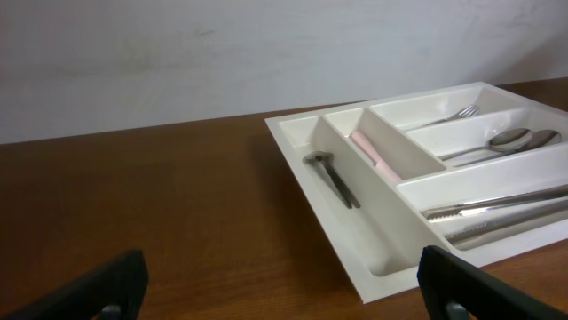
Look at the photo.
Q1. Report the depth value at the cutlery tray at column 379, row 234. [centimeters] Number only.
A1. 31.5

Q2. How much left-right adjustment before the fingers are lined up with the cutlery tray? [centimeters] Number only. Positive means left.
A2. -10.4

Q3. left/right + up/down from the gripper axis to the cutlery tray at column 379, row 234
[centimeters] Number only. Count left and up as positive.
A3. [-10.4, -13.9]

